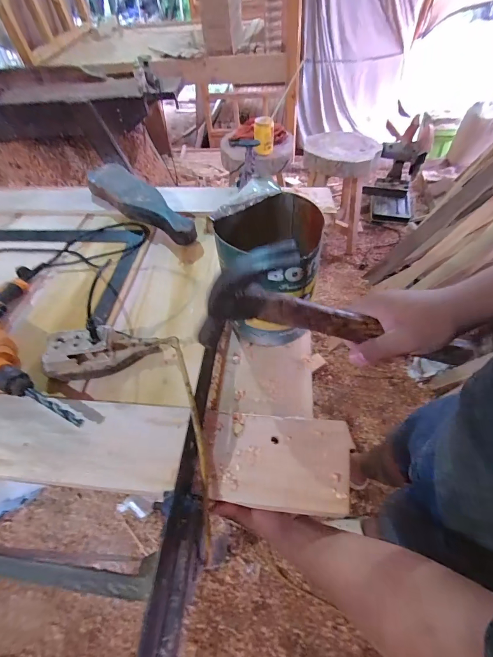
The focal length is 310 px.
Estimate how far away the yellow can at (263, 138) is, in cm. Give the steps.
Edge pixels: (264, 116), (264, 155)
True size ≈ 19.1 cm
Apparent size = 155 - 116 = 39 px
Distance from the camera = focal length × true size / apparent size = 310 × 19.1 / 39 = 151.8 cm
